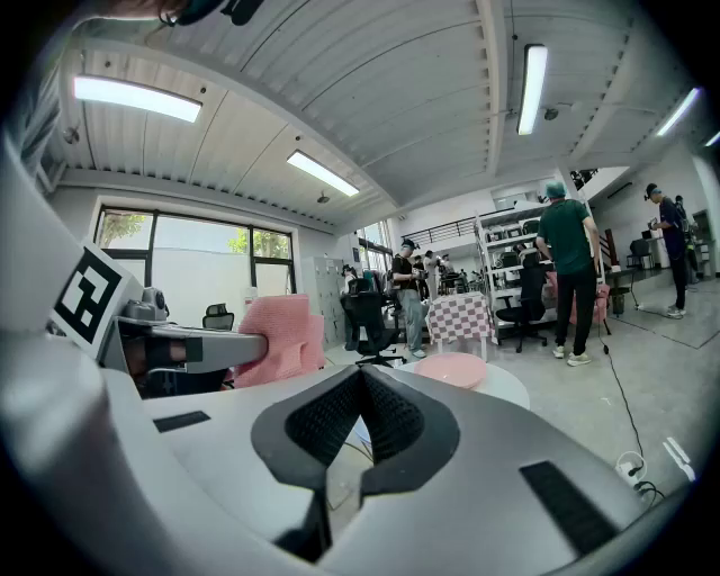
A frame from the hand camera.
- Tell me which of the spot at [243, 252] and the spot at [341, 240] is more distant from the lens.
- the spot at [341, 240]
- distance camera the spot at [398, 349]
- 2.61 m
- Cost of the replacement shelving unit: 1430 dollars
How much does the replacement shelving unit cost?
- 1430 dollars
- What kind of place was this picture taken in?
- A large indoor workspace or workshop
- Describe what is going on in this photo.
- A fisheye view looks past a grey and black gripper into a bright indoor space with a ribbed white ceiling and strip lights. Several people are standing around the room among office chairs, shelving and small tables. A pink round item rests on a white table just beyond the gripper, and there are windows on the left.
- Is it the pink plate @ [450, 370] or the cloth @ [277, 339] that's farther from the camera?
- the pink plate
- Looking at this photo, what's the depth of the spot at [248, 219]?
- 2.76 m
